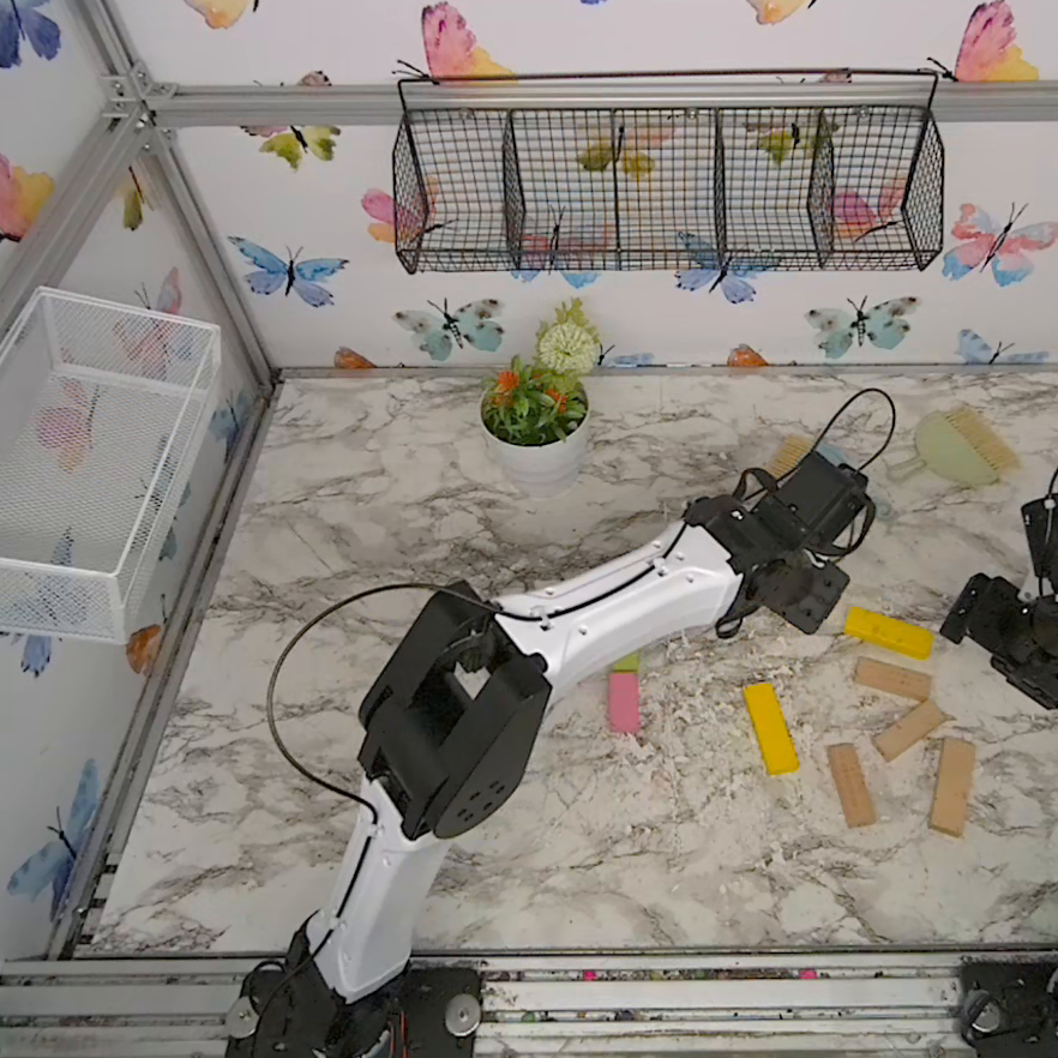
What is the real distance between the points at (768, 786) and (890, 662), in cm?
19.3
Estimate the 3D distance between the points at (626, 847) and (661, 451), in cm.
48.1
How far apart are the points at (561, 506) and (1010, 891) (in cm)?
61.1
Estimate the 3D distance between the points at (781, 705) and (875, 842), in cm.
15.4
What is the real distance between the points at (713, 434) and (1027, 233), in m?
0.46
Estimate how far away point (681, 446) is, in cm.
115.9
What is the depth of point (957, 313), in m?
1.19
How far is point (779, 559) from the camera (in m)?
0.66
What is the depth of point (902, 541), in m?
1.07
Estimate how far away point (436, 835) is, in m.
0.52
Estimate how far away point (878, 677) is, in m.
0.95
